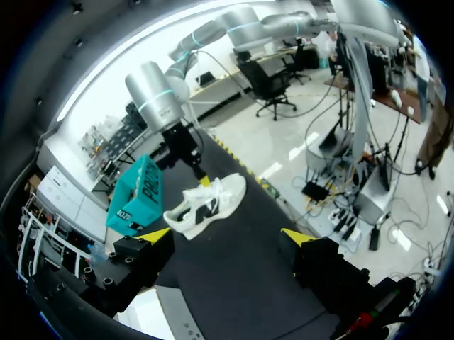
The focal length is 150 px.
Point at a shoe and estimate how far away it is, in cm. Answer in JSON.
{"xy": [206, 205], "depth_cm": 44.3}
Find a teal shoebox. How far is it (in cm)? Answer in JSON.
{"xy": [136, 203], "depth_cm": 52.9}
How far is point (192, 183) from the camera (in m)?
0.668
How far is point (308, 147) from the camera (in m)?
1.018
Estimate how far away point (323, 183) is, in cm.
100.8
